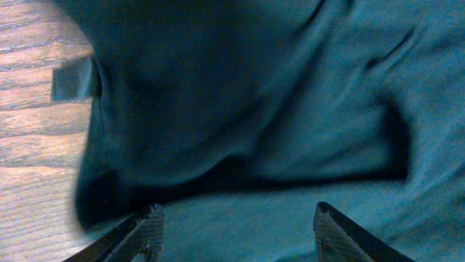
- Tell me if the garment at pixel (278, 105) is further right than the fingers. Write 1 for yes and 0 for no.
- 1
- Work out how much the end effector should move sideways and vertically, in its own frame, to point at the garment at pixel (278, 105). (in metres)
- right: 0.028 metres, up: 0.023 metres
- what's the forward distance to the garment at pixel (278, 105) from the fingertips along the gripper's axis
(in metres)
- approx. 0.067 metres
